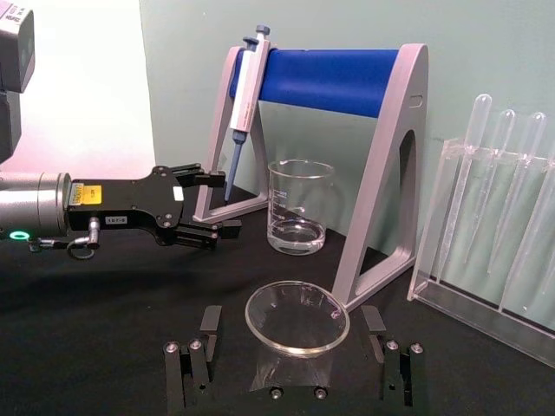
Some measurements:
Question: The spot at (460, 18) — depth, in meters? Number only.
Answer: 0.357

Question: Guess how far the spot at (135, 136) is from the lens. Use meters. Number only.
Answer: 1.005

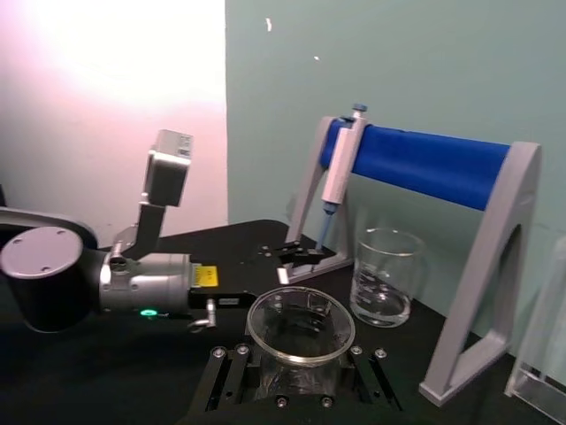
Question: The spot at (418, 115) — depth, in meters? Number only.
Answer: 0.506

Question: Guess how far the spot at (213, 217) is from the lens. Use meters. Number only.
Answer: 1.127

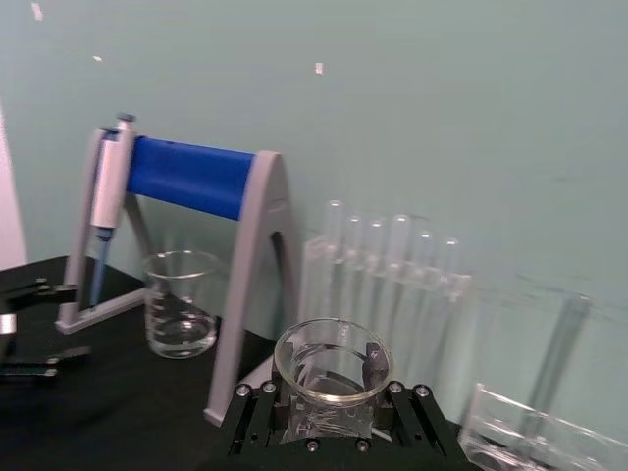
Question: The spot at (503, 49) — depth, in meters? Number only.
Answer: 0.318

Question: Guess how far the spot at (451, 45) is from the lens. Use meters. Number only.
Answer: 0.338

